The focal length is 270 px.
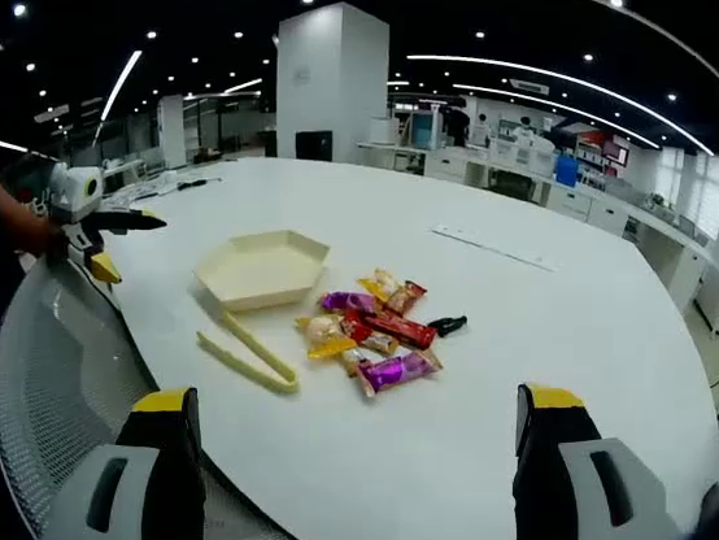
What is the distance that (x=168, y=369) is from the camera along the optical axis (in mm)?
242

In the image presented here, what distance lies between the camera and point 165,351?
265mm

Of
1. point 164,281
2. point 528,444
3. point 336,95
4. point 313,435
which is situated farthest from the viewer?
point 336,95

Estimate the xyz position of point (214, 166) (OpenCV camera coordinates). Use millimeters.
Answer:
(-930, -665, 1502)

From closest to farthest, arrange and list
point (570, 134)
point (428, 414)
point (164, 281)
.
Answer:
point (428, 414) < point (164, 281) < point (570, 134)

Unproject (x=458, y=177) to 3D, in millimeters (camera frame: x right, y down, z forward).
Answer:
(894, -835, 2261)

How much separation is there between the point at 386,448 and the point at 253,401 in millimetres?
130

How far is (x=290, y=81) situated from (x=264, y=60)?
254.3cm

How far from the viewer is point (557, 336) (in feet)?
1.000

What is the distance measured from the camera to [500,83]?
4629mm

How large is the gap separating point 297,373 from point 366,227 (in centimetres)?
40.6

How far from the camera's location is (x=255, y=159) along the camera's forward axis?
5.572ft

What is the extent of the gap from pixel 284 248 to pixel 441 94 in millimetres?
6688

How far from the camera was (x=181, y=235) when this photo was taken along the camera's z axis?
1.826 ft

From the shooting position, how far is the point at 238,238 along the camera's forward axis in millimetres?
466

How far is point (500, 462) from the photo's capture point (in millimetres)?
171

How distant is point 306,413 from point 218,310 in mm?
202

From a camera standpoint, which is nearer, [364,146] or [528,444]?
[528,444]

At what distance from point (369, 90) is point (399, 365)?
3.447m

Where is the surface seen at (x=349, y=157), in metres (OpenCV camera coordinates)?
(-0.111, -1.294, 2.981)

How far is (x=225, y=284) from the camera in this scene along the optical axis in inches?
15.18

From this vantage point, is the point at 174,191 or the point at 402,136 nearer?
the point at 174,191

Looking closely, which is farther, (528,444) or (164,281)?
(164,281)
